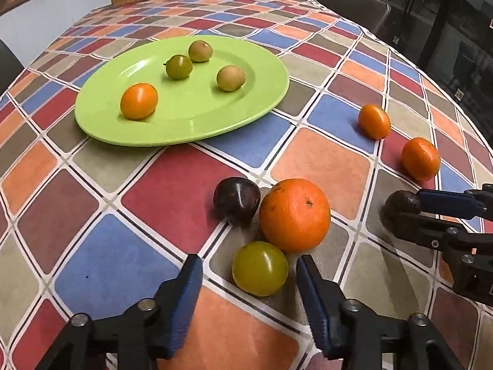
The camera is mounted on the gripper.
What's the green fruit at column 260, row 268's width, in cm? Somewhere near 2.9 centimeters.
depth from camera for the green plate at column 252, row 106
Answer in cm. Estimated at 18.2 centimeters.
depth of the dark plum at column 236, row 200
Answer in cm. Somewhere near 13.1 centimeters.
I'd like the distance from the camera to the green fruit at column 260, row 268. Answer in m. Close to 0.111 meters.
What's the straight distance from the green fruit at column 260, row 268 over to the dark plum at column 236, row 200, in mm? Around 40 millimeters, point to point.
